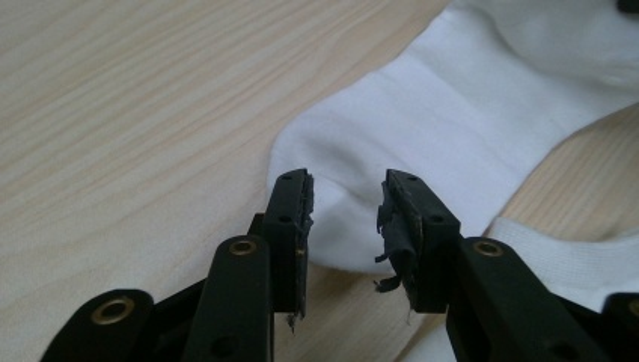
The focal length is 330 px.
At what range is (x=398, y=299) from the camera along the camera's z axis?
4.55 inches

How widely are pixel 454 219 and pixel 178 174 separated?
0.344 ft

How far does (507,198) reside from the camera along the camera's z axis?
0.134 m

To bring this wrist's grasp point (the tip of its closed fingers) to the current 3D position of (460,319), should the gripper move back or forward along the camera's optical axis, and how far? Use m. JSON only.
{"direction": "back", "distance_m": 0.043}

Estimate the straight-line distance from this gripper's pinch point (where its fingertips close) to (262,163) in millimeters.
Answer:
42

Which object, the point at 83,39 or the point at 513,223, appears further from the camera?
the point at 83,39

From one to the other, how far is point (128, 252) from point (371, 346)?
0.299 ft

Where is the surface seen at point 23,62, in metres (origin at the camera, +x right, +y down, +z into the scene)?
(-0.137, -0.055, 0.150)

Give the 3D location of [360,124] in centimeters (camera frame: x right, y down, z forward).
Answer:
(1.7, -2.3, 13.3)

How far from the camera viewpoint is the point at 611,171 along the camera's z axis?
14.3cm

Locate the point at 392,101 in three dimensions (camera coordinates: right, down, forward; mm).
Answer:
(32, -35, 144)

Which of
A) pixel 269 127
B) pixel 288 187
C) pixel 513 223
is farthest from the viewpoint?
pixel 269 127

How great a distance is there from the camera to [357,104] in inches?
5.53

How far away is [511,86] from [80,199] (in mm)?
192

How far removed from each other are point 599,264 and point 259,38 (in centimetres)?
17.3

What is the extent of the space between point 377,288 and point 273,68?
0.360ft

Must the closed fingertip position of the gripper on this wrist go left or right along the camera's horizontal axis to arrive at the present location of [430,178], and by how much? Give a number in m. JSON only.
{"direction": "right", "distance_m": 0.031}

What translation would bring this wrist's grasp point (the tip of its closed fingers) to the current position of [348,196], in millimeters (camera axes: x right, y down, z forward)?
(1, -2, 1)

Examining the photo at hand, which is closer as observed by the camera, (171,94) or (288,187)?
(288,187)

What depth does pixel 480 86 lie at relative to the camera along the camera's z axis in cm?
15.3

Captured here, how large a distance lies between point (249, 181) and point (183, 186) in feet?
0.085

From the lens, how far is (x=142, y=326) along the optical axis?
2.14 inches

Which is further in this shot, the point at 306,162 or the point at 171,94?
the point at 171,94

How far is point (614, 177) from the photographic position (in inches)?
5.59

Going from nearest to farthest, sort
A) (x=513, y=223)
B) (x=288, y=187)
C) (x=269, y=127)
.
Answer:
1. (x=288, y=187)
2. (x=513, y=223)
3. (x=269, y=127)

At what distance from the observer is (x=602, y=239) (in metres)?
0.130

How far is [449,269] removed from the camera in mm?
75
